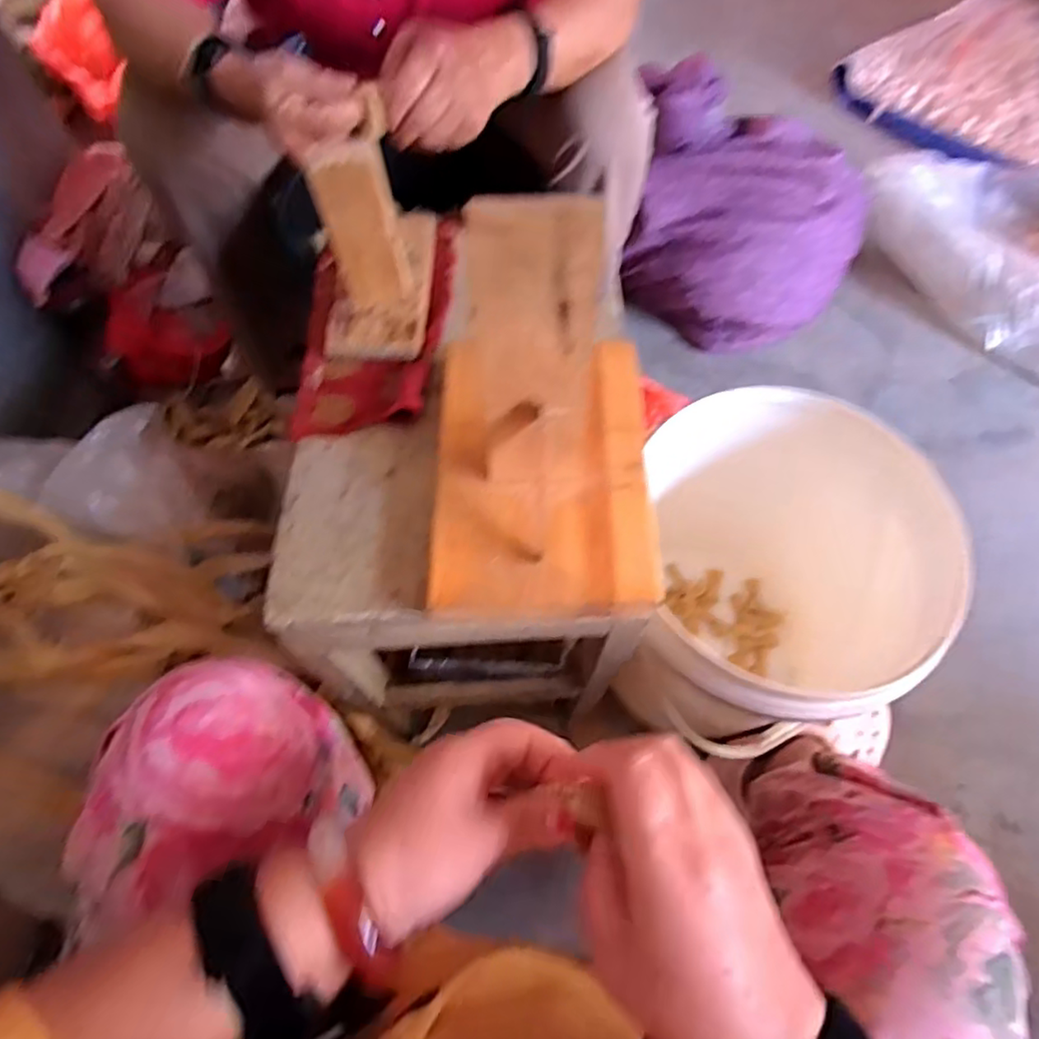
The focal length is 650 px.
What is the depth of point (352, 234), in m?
0.446
